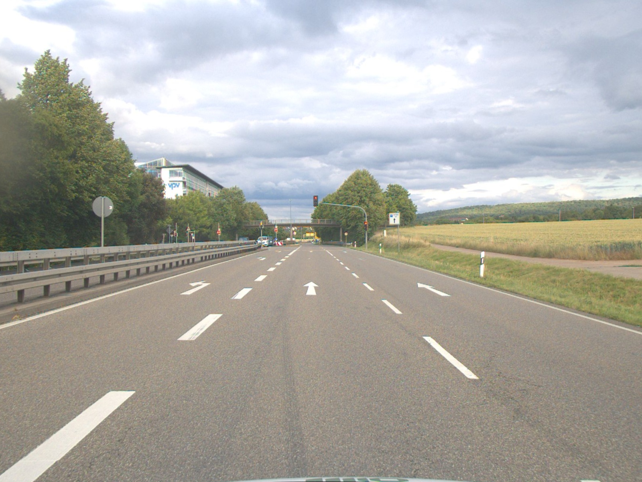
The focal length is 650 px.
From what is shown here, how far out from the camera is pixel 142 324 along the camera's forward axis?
1126 centimetres

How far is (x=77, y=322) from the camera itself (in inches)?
445

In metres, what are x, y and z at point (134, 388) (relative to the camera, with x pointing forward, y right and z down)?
(6.53, -1.88, 1.41)

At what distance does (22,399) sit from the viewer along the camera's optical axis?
6024mm

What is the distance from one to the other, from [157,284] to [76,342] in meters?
11.1

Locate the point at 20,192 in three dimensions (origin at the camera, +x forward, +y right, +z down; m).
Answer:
(39.42, -18.27, -2.81)

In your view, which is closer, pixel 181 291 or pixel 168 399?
pixel 168 399

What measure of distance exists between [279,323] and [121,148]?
153 ft

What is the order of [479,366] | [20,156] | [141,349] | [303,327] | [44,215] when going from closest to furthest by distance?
[479,366]
[141,349]
[303,327]
[20,156]
[44,215]

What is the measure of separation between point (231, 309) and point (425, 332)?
473cm

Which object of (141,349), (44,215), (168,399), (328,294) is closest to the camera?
(168,399)

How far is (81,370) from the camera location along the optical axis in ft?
24.2

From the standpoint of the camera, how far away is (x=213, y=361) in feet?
25.6

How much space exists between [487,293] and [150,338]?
11.0 metres

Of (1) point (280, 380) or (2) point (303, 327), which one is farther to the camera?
(2) point (303, 327)

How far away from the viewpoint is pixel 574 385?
6.72m

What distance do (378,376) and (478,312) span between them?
6.62 metres

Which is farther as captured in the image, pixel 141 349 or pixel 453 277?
pixel 453 277

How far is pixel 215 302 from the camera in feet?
48.5

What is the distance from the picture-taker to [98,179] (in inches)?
1834

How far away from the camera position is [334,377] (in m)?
7.08

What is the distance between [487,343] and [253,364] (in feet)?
11.9

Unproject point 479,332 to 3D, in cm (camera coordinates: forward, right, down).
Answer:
(1049, 257, 141)
